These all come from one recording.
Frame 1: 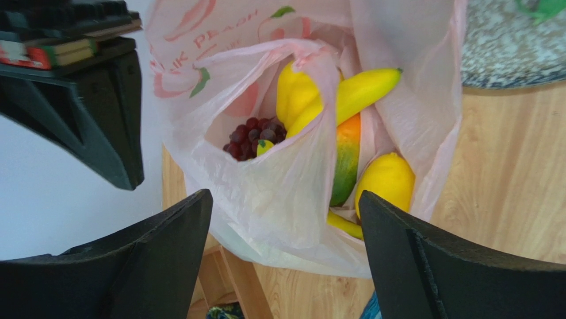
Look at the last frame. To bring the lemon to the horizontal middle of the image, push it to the left.
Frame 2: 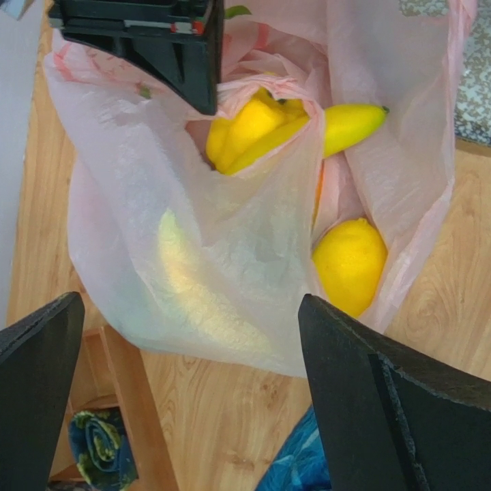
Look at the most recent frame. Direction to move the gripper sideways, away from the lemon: left.
